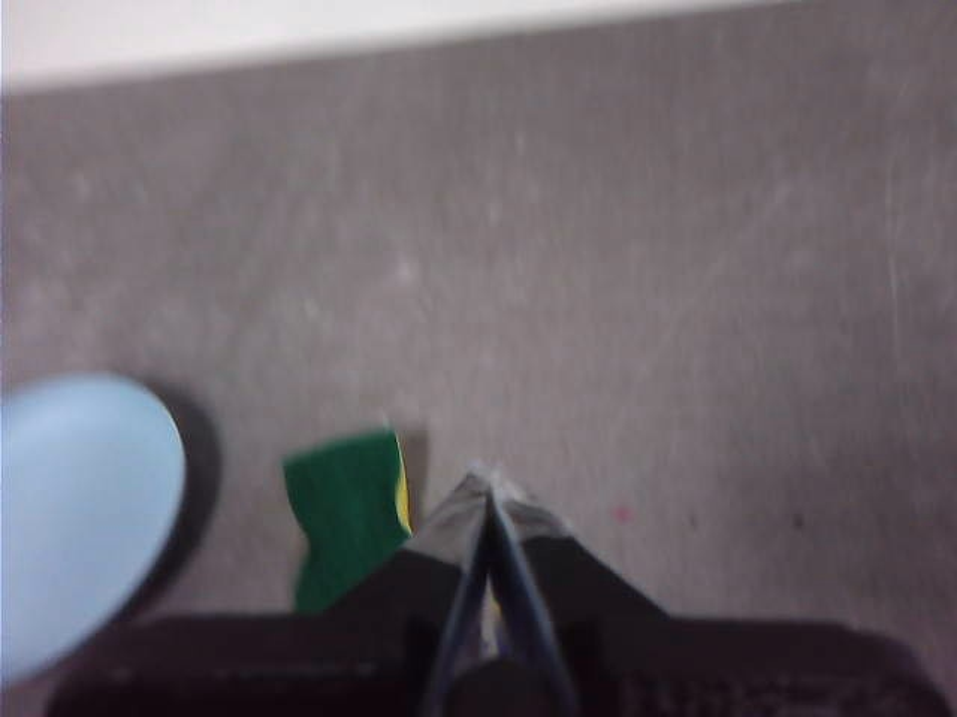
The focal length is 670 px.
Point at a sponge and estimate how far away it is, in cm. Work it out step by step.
Location: (349, 516)
Endpoints: (300, 524), (409, 516)
Size in the image = √((409 − 300)² + (524 − 516)²) = 109 px
Physical size ≈ 5.9 cm
Distance = focal length × physical size / size in the image = 670 × 5.9 / 109 = 36.3 cm
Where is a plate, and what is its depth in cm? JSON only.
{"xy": [82, 516], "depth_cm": 42.5}
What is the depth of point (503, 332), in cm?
46.0
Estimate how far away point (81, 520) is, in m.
0.424
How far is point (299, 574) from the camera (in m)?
0.350
